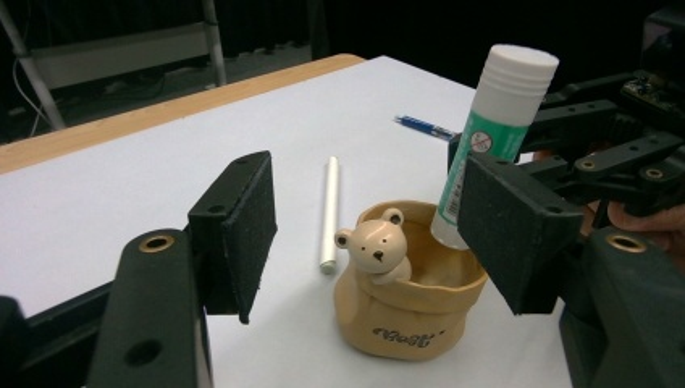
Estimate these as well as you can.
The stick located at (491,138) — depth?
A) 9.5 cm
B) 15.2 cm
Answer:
B
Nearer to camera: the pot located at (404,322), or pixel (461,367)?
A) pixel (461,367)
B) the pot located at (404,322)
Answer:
B
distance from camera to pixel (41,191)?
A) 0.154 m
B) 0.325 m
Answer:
B
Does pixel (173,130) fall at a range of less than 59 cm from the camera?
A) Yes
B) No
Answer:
A
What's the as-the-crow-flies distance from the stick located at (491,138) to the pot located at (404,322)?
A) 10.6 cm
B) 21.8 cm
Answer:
A
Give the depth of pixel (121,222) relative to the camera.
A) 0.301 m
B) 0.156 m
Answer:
A
